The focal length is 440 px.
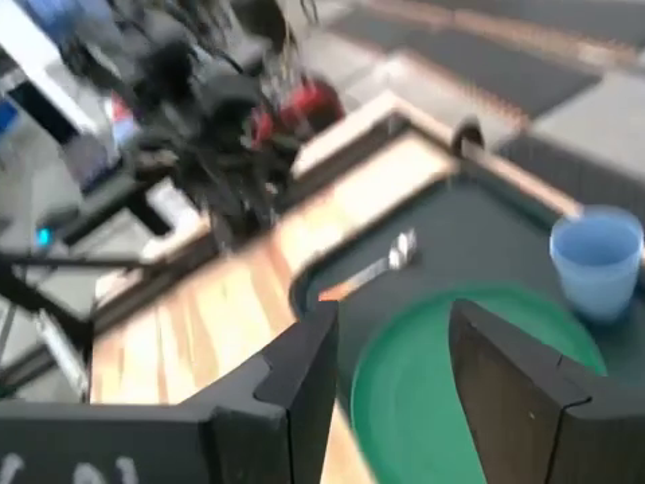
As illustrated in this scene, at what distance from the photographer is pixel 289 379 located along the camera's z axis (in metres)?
0.067

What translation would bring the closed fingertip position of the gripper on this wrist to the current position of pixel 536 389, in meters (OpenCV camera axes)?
(0.013, 0.001, -0.047)

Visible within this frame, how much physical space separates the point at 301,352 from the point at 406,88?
10.335 ft

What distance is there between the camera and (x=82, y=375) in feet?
2.697

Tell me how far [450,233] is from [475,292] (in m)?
0.168

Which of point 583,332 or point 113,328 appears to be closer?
point 583,332

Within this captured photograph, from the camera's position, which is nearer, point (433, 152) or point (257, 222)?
point (433, 152)

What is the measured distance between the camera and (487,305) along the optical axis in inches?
19.81

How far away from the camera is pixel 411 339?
524mm

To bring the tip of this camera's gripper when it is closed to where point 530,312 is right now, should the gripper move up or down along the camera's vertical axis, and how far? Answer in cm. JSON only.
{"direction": "down", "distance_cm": 5.8}

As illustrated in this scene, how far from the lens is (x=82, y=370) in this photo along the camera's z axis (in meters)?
0.831

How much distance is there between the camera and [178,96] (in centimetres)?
47.5

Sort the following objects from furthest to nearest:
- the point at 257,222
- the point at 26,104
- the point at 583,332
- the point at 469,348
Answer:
the point at 26,104
the point at 257,222
the point at 583,332
the point at 469,348

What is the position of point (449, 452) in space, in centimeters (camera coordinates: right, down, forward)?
(12.9, 21.3, 43.1)

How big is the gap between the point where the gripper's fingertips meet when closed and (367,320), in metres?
0.519

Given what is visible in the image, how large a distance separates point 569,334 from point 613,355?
0.174ft

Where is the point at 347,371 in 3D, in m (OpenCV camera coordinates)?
(0.033, 0.170, 0.570)

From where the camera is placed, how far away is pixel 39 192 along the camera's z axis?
5.041ft

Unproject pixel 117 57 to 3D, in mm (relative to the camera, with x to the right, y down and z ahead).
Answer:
(-262, -237, 579)

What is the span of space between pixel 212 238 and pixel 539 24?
286.1 cm

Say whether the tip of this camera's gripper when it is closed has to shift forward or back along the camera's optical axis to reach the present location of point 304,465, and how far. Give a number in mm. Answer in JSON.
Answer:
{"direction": "back", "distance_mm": 37}

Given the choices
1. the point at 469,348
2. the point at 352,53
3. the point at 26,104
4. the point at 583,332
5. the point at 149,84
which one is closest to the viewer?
the point at 469,348

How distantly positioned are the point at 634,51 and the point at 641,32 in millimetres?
194

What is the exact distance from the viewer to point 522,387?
0.211 ft

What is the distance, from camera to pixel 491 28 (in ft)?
9.933

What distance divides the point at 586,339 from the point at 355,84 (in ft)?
10.642
